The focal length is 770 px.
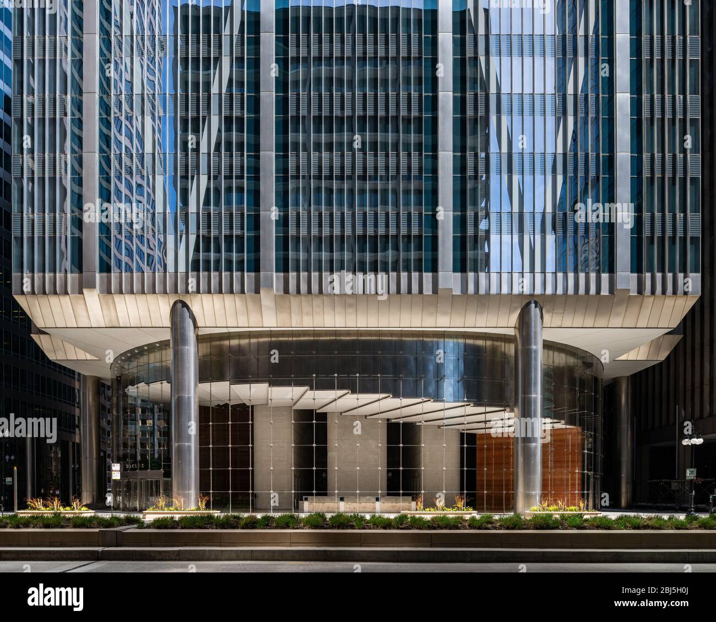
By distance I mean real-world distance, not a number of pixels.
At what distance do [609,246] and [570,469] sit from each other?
1275 cm

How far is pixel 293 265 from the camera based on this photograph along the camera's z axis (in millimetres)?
37594

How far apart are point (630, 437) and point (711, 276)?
13.4 metres

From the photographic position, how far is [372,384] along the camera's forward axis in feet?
130

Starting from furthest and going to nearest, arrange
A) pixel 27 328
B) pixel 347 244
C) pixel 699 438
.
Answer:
1. pixel 27 328
2. pixel 699 438
3. pixel 347 244

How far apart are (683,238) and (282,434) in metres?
22.4

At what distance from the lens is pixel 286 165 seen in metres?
38.0

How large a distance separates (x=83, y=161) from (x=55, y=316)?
7.72 m

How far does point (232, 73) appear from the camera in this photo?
125ft

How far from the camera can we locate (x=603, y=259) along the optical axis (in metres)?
37.7

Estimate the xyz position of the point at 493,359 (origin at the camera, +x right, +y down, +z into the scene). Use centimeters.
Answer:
(713, 253, 4062)

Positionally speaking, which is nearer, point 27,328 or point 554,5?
point 554,5

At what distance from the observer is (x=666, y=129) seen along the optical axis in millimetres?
38344

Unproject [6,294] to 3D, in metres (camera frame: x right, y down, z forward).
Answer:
(-33.16, -1.59, 73.06)

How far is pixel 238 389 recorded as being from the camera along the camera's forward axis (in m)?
39.9

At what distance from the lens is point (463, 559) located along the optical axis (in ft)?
66.3

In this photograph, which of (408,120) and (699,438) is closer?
(408,120)

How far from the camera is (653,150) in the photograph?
38.4 m

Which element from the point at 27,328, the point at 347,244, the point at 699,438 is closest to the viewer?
the point at 347,244

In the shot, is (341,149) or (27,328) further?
(27,328)

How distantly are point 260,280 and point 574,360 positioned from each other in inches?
728

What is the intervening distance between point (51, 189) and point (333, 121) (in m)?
14.2
